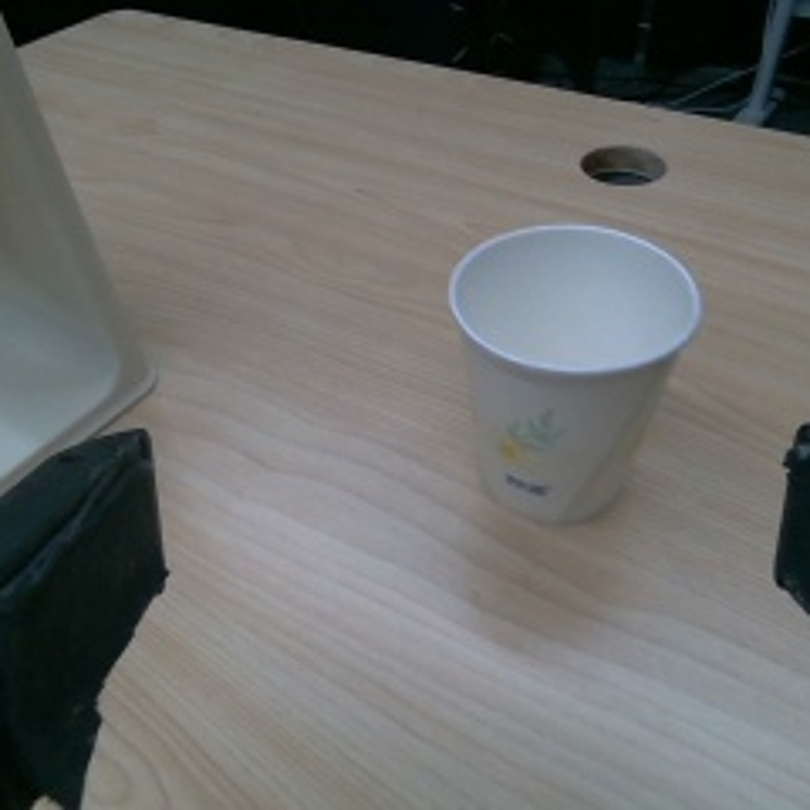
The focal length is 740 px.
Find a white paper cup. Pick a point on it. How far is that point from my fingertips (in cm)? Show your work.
Where the fingertips would meet: at (465, 447), depth ≈ 11.2 cm
White paper cup: at (575, 298), depth ≈ 24.6 cm
Ahead = object depth - fingertip depth = 24.6 - 11.2 = 13.4 cm
Right of the fingertips ≈ 4.8 cm
Down from the fingertips ≈ -4.2 cm
Total distance = √(ahead² + right² + down²) = √(13.4² + 4.8² + (-4.2)²) = 14.8 cm
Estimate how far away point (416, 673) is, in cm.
22.4
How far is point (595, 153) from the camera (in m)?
0.454
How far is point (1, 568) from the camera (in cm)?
6.2
